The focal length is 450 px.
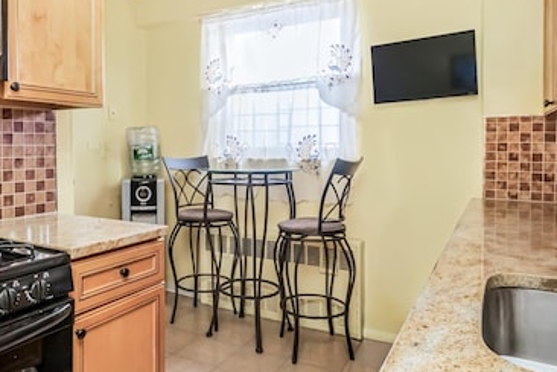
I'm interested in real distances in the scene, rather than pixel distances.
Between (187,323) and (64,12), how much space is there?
224cm

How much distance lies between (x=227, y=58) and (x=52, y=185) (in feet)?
6.10

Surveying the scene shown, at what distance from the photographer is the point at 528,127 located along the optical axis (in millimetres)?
2645

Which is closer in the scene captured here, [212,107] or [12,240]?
[12,240]

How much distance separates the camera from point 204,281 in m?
3.63

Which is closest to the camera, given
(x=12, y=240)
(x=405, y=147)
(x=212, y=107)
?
(x=12, y=240)

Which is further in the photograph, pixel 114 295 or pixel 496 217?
pixel 496 217

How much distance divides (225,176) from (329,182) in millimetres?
1058

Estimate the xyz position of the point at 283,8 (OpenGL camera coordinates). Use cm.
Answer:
(2, 126, -321)

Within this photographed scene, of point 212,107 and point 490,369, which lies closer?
point 490,369

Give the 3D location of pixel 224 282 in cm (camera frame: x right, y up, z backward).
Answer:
(-43, -73, -341)

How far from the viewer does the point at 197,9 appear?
3.46 meters

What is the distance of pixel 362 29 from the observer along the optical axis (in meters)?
3.02

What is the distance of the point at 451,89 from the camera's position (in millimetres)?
2790

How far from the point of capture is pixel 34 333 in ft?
3.70

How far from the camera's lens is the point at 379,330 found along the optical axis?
121 inches

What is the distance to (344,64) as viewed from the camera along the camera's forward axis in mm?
3043

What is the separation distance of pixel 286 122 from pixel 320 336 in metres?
1.47

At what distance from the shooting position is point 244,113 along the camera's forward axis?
340 centimetres

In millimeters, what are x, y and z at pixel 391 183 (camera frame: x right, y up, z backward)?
(691, 19, -2990)

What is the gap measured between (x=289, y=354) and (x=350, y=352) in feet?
1.16

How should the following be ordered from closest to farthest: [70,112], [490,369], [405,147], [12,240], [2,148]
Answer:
[490,369] → [12,240] → [2,148] → [70,112] → [405,147]

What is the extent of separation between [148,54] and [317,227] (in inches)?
86.4
